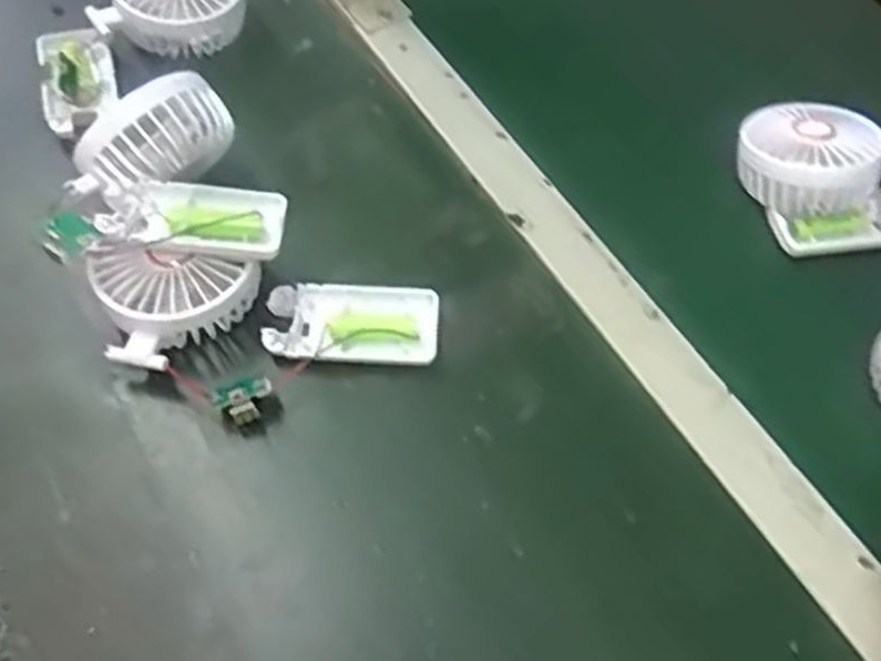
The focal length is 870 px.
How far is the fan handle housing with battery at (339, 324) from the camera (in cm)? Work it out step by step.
Edges: (260, 330), (437, 338)
True size ~ 9.9 cm
Apparent size = sqrt((437 - 260)**2 + (338 - 330)**2) = 177 px
Distance from the camera = focal length * true size / apparent size = 870 * 9.9 / 177 = 48.7 cm
